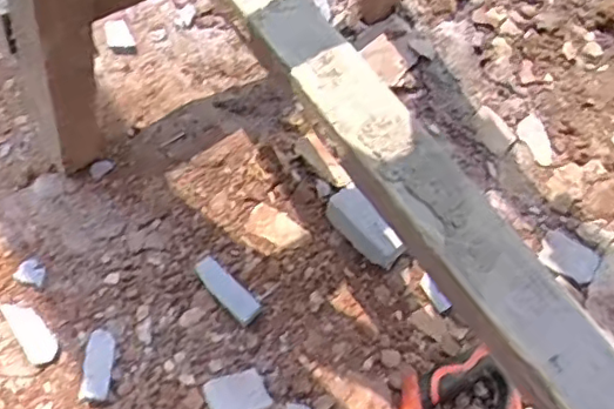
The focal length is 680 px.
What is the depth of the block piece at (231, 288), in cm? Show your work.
Edge pixels: (198, 262), (255, 318)
True size ≈ 9.0 cm
Apparent size = √((255 − 198)² + (318 − 262)²) = 80 px
Distance from the camera = focal length × true size ÷ apparent size = 680 × 9.0 ÷ 80 = 76.5 cm
